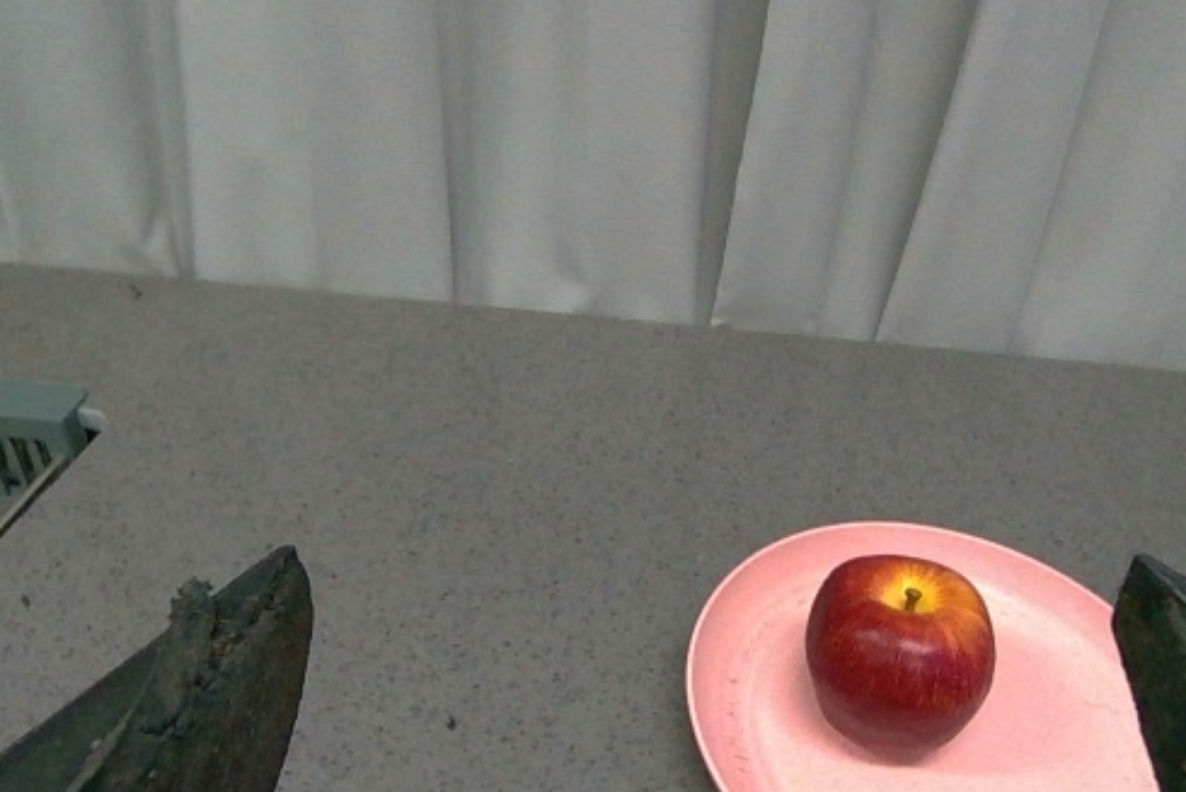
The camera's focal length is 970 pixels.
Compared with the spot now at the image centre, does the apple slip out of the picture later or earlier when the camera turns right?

Later

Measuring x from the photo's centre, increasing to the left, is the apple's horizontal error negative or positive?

Negative

